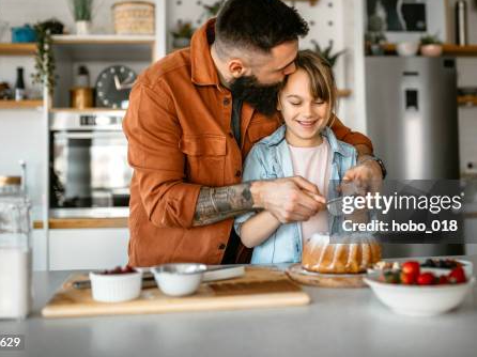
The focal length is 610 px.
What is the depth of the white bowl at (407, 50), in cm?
458.6
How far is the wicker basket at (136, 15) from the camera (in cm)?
429.3
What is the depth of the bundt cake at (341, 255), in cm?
156.2
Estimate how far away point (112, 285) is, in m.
1.279
